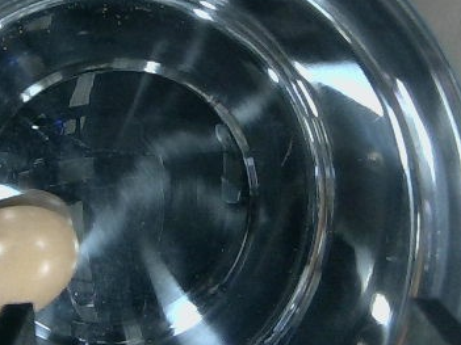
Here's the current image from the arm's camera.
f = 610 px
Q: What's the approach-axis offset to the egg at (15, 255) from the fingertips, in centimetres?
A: 9.5 centimetres
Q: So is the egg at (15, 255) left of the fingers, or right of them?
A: left
